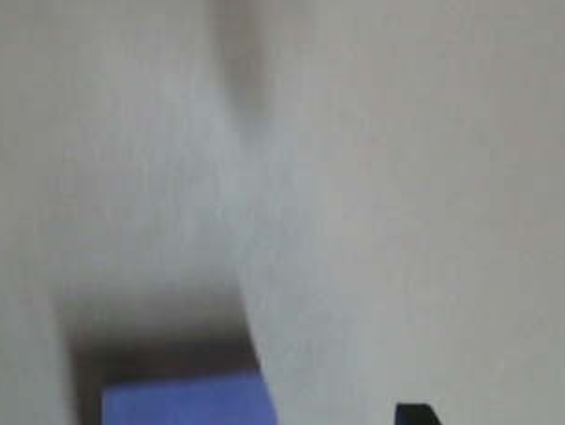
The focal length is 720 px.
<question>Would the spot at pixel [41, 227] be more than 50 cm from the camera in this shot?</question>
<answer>No</answer>
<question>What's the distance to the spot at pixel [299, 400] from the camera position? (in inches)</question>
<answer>10.9 in</answer>
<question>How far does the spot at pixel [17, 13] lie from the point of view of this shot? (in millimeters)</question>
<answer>185 mm</answer>
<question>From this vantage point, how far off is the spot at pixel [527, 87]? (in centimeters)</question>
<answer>23.4 cm</answer>
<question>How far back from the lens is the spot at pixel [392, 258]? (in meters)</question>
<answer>0.254 m</answer>
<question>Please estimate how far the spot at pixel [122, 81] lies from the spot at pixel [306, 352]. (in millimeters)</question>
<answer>122 mm</answer>
